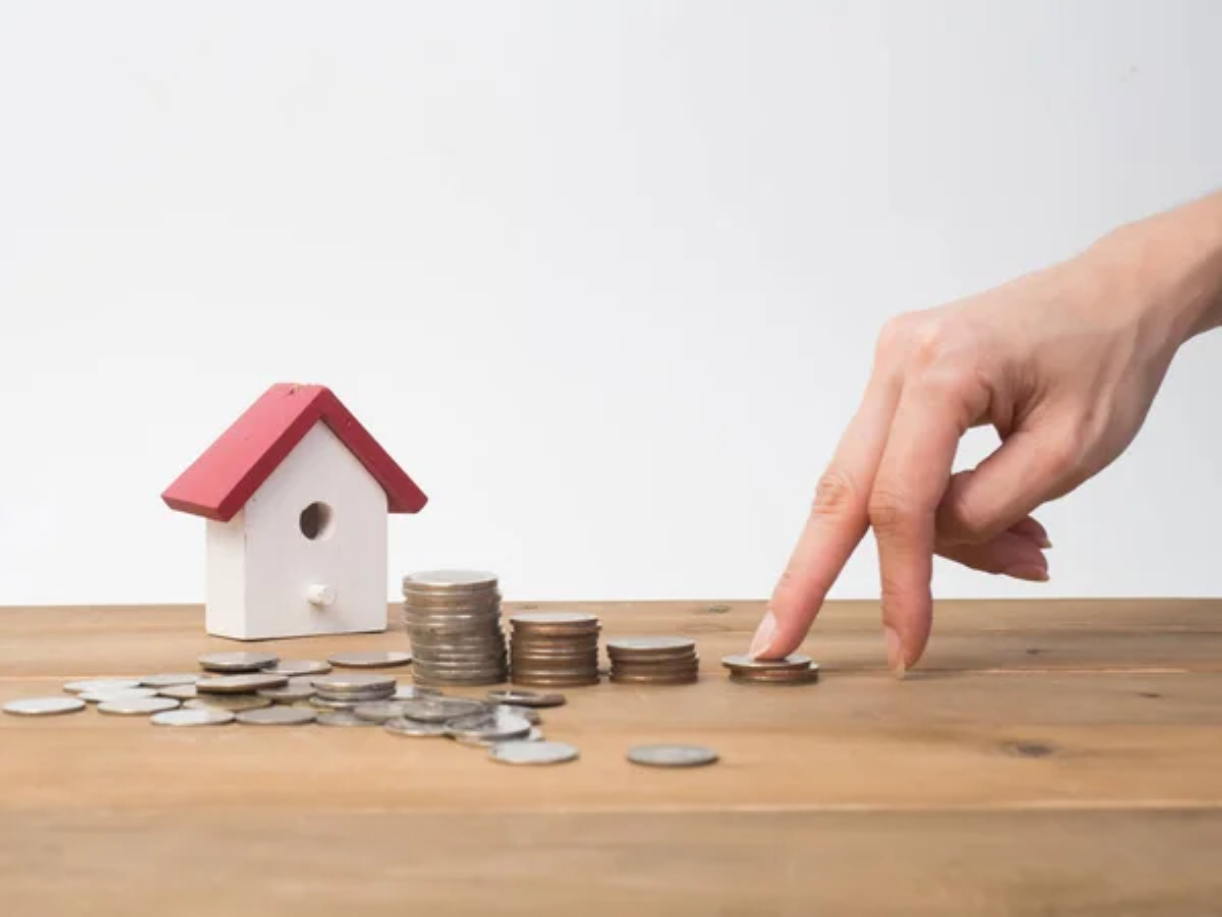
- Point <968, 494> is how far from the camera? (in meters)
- 0.668 meters
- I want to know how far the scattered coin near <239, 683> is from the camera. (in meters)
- 0.641 meters
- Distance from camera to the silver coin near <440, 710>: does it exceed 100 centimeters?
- no
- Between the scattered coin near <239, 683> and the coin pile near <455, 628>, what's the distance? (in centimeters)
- 5.9 centimeters
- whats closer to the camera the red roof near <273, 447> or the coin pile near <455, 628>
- the coin pile
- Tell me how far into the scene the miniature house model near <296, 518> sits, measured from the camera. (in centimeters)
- 78.5 centimeters
